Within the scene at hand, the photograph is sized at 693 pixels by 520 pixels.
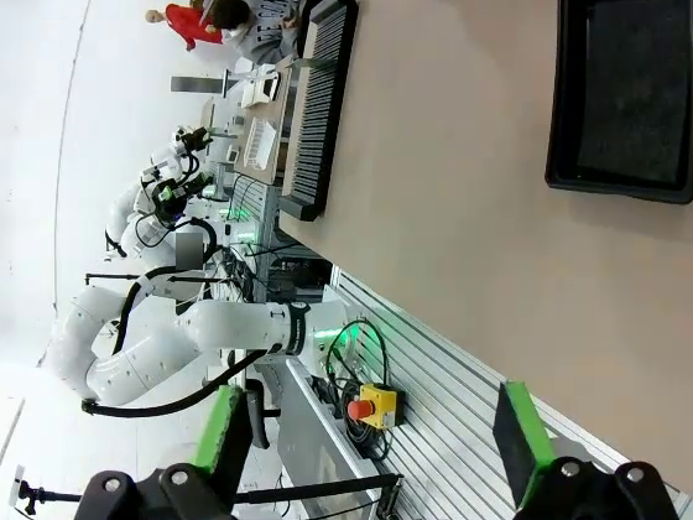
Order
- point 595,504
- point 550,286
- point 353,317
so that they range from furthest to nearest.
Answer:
1. point 353,317
2. point 550,286
3. point 595,504

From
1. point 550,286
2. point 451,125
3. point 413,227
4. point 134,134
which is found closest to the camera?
point 550,286

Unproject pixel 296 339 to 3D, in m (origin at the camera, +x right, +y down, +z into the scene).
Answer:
(-0.119, 0.189, 1.040)

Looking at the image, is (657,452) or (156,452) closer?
(657,452)

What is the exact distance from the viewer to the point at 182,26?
4033 mm

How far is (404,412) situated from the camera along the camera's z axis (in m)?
0.833

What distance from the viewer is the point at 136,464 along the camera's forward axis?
3097 mm

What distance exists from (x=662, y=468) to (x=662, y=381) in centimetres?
6.6

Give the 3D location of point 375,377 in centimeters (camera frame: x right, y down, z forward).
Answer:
(6.3, 25.4, 94.2)

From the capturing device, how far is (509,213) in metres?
0.420

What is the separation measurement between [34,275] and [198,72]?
309.7 centimetres

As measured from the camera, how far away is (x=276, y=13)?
219.2cm

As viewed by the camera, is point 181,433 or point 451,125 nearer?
point 451,125

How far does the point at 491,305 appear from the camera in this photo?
0.437 metres

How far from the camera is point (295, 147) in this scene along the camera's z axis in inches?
41.74

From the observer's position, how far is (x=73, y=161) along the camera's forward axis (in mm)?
4242

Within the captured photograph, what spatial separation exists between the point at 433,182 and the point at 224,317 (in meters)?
0.603

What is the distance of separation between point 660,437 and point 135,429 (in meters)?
4.167

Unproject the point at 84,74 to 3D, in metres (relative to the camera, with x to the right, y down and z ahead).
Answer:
(-2.833, -1.998, 3.936)

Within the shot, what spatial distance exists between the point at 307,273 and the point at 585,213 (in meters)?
2.304

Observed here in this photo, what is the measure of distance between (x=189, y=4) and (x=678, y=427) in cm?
522.4

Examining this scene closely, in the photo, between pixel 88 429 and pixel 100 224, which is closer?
pixel 88 429

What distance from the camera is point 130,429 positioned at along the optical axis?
3.516 metres
